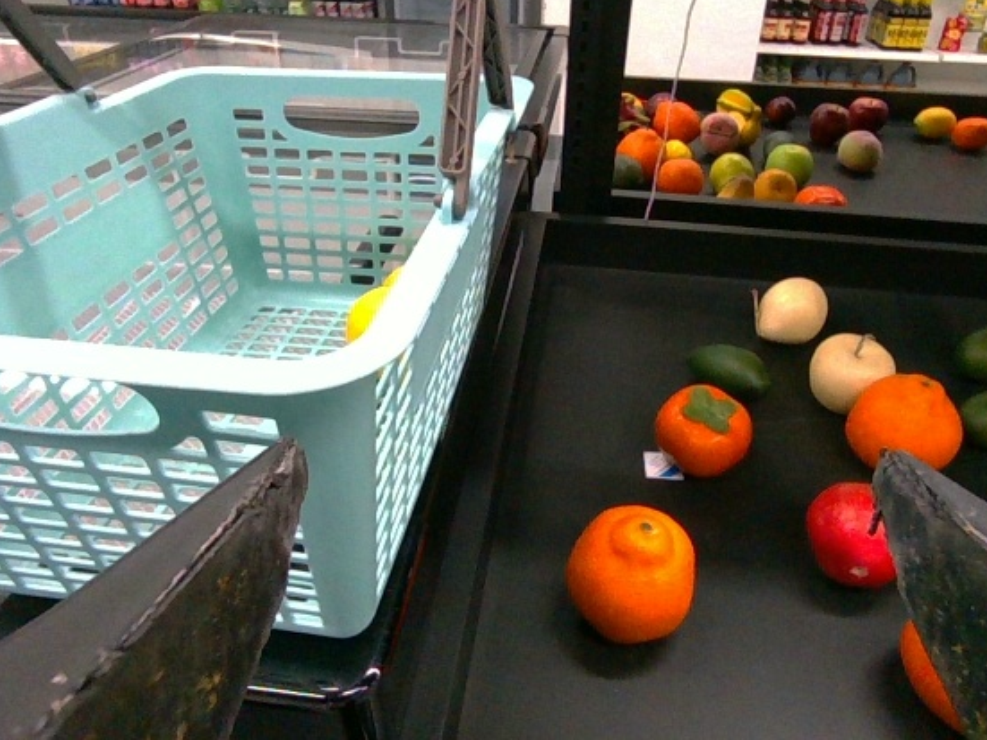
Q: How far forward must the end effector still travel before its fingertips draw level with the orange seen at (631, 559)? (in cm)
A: ~25.9 centimeters.
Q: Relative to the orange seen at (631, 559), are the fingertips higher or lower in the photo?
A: Higher.
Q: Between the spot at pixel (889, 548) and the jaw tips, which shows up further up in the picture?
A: The jaw tips.
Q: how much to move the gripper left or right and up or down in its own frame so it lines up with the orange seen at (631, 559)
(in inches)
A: Right by 2.5 inches, down by 12.4 inches.
